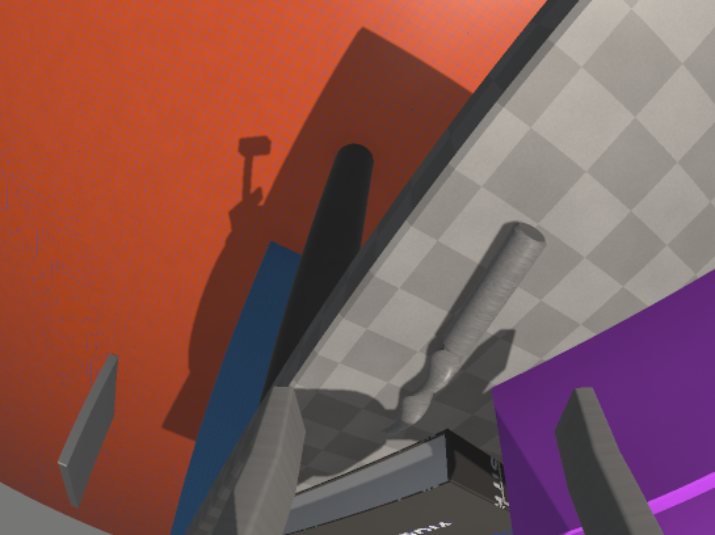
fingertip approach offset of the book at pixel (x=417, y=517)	1.6 cm.
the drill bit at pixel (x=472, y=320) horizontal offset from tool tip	Right by 1.4 cm.
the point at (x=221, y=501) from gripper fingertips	23.4 cm.
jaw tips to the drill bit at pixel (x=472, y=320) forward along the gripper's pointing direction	3.1 cm.
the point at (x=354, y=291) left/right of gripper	Left.
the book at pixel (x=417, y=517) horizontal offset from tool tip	Left by 0.3 cm.
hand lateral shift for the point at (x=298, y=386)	Left by 5.6 cm.
